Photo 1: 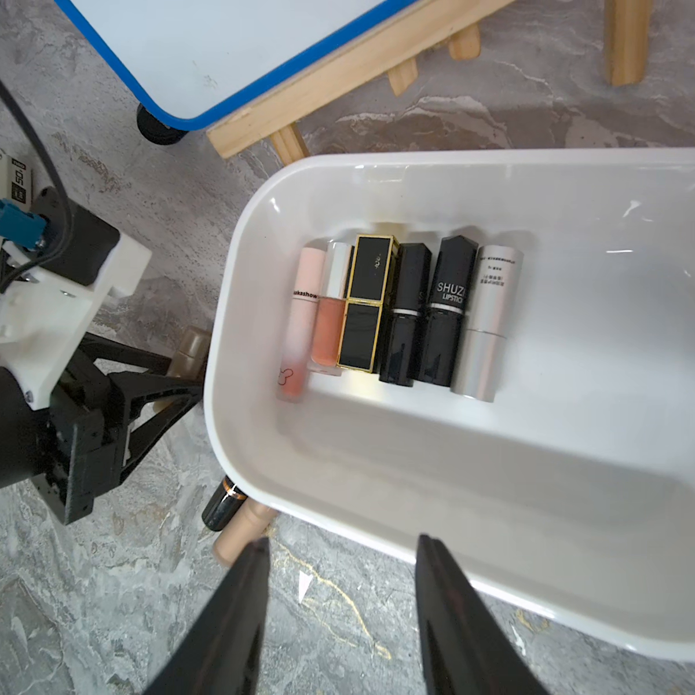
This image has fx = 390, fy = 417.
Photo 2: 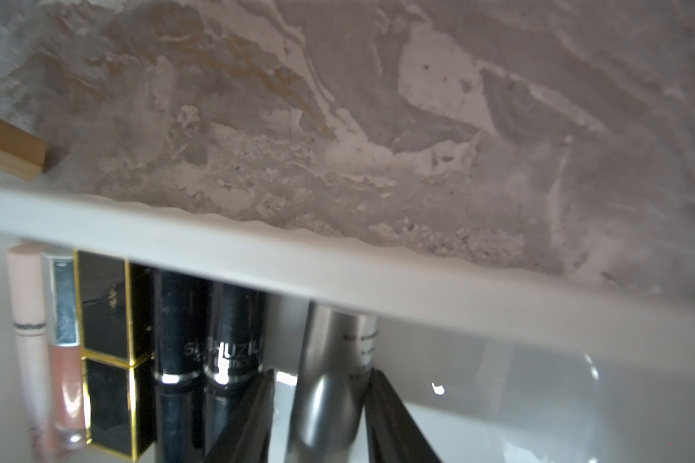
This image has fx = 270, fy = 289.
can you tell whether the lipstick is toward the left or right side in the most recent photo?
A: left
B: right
A
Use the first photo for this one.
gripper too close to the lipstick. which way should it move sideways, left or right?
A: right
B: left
B
